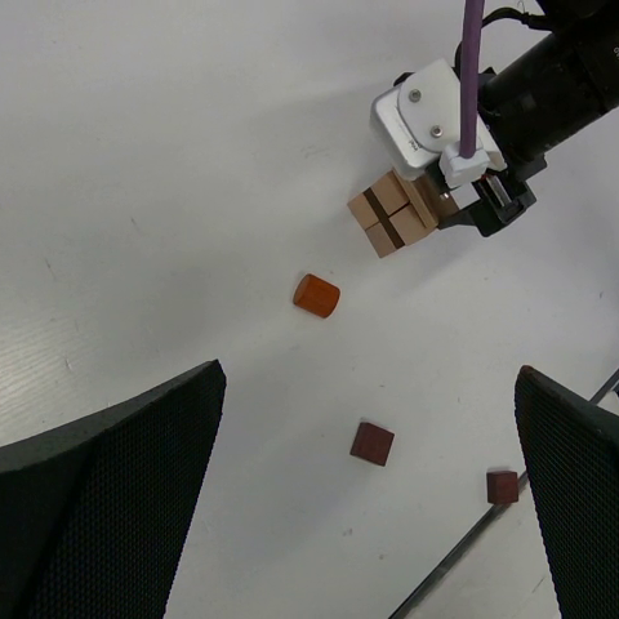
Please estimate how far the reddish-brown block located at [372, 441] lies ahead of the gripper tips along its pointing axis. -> 11.1 centimeters
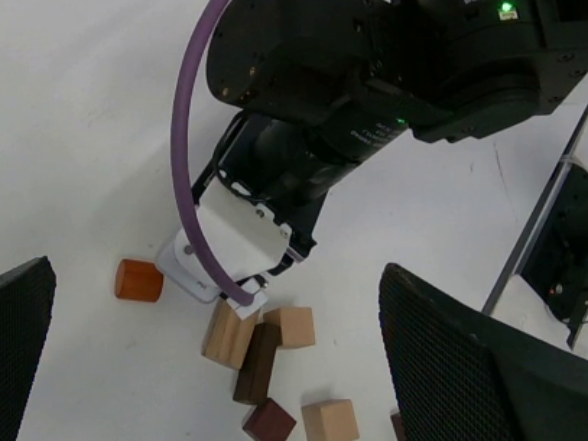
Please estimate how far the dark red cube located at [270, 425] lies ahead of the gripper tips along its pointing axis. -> 6.2 centimeters
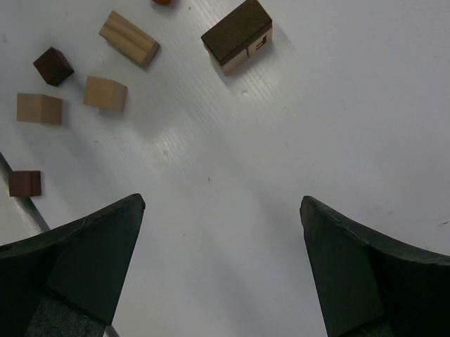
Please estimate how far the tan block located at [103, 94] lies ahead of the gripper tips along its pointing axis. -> 15.4 centimeters
